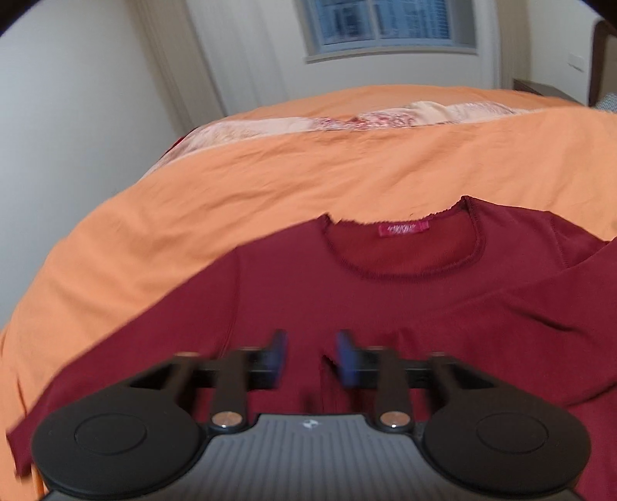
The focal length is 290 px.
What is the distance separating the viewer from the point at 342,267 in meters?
0.27

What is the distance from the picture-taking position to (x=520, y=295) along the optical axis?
0.21 meters

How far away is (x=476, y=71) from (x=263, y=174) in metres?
2.26

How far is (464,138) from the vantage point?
404mm

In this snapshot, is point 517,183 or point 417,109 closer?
point 517,183

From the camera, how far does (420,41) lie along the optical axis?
1.93 meters

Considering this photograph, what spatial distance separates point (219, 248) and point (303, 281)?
136 millimetres

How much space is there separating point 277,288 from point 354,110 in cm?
82.7

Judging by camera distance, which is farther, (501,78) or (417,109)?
(501,78)

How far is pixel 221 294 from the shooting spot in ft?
0.93

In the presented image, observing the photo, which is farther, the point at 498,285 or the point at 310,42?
the point at 310,42

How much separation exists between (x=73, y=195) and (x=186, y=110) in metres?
1.29

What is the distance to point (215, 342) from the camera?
0.24 meters

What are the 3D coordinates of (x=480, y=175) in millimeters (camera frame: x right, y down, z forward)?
(238, -134, 343)

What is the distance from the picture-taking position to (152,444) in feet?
0.14

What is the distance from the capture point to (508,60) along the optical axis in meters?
1.32

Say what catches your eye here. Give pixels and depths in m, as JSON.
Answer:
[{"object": "maroon shirt", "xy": [347, 301], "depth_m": 0.250}]

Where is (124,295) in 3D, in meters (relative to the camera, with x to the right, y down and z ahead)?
(-0.261, 0.035, 0.335)
